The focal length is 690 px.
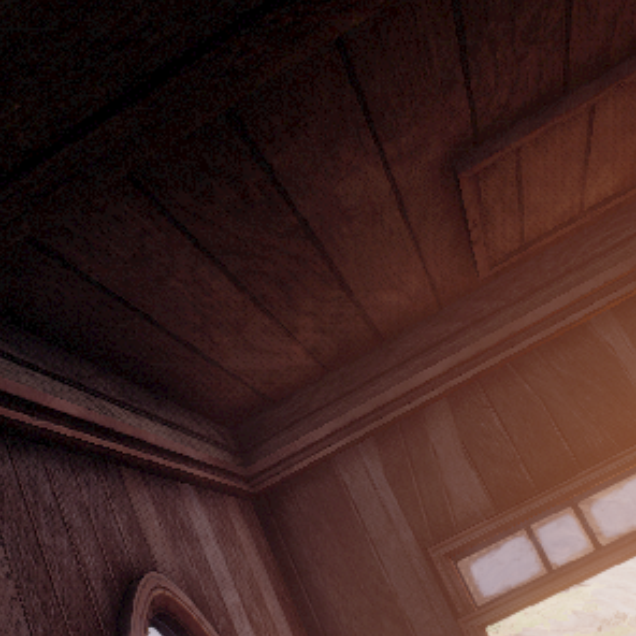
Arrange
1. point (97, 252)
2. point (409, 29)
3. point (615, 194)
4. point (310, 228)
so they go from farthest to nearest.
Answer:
1. point (615, 194)
2. point (310, 228)
3. point (97, 252)
4. point (409, 29)

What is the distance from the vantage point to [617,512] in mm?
34420

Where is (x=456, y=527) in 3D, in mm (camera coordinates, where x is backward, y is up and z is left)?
(-4539, -1461, -966)

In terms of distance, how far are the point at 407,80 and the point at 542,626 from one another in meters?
29.2

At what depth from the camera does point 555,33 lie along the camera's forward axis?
10.7ft

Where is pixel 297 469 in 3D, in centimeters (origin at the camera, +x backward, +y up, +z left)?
(-496, -113, 15)

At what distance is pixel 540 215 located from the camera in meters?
4.41

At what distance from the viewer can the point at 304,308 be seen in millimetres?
4274

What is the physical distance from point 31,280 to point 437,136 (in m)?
1.96

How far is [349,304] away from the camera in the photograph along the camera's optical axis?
4.46 meters

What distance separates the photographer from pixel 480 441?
4713mm

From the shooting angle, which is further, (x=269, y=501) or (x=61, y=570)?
(x=269, y=501)

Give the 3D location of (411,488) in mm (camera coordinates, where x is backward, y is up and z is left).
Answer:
(-4738, -1232, -671)

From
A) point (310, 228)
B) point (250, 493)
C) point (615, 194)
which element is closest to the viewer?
point (310, 228)

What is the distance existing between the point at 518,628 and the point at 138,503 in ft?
95.1

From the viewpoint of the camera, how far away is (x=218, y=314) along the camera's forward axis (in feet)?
12.9

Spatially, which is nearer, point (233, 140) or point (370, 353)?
point (233, 140)

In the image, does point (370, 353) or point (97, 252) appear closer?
point (97, 252)

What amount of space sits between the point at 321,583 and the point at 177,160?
10.2 ft

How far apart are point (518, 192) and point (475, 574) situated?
3633 cm

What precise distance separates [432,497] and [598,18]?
2.92 metres

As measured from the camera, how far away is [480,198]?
3947 millimetres

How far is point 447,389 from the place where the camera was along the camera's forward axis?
483 cm
